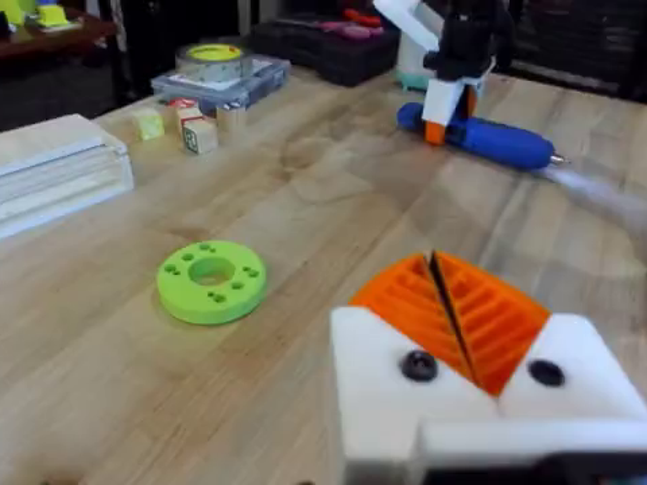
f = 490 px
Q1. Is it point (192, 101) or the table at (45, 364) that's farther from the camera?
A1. point (192, 101)

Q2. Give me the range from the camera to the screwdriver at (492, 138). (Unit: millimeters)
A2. ~615 mm

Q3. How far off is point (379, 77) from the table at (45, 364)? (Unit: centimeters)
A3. ~71.1 cm

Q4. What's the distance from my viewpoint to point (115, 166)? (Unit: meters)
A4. ~0.516 m

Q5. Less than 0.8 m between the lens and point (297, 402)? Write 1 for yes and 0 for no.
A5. 1

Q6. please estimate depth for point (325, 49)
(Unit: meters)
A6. ~0.806 m

